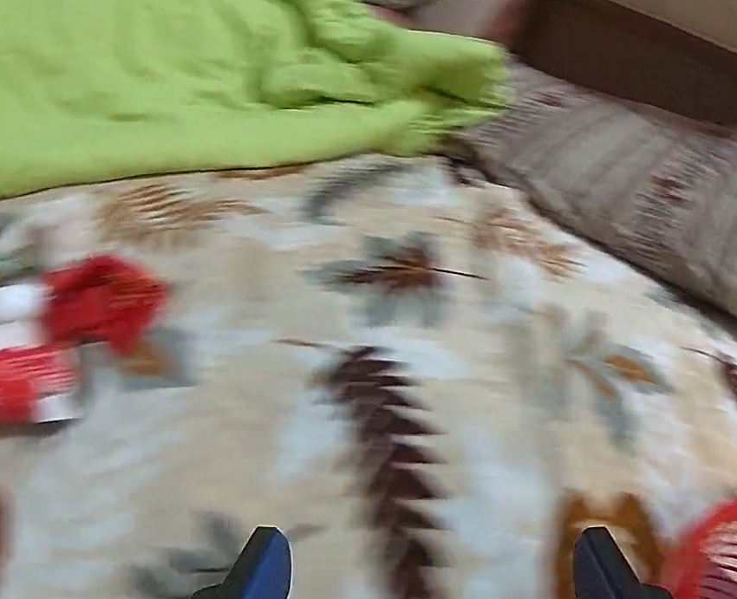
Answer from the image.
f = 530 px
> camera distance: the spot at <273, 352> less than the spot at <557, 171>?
yes
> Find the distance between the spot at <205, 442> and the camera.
25.4 cm or so.
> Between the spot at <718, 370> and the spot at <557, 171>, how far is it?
~33.6 cm
